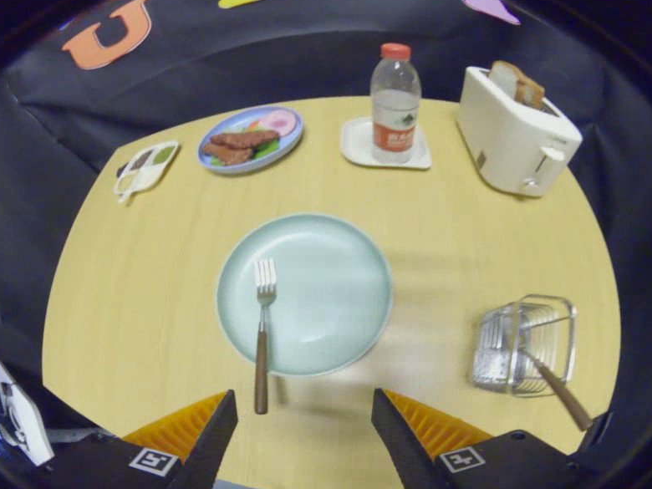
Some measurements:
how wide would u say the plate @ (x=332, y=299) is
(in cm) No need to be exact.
20
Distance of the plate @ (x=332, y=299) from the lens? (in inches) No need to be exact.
12
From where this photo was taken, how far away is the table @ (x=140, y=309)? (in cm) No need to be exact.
36
